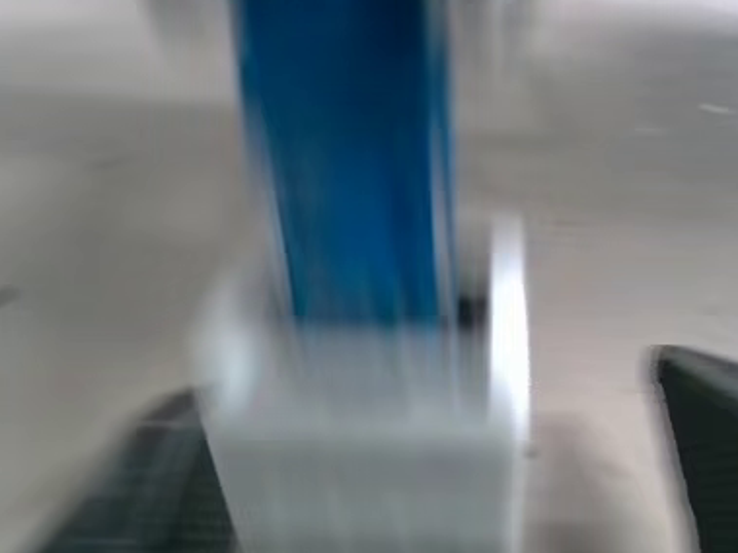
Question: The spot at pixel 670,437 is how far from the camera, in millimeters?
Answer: 92 mm

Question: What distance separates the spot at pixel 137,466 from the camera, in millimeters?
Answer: 74 mm

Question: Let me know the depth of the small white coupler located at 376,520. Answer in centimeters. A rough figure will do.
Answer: 7 cm

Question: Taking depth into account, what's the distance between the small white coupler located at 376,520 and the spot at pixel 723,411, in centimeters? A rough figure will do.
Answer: 4 cm

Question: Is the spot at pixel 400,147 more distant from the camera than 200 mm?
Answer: no

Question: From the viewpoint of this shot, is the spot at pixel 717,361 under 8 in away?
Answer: yes

